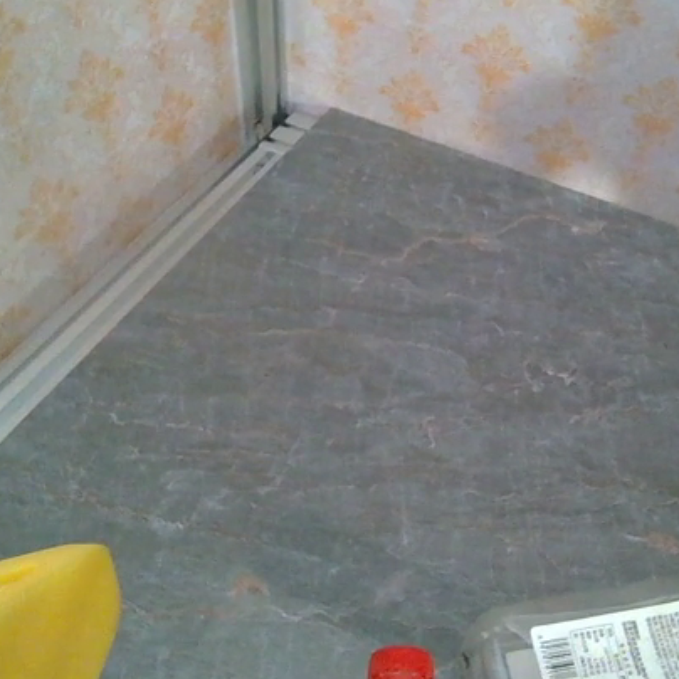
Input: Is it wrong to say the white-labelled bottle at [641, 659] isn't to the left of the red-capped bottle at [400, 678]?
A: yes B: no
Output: B
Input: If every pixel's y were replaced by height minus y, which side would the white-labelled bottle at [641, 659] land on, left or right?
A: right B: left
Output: A
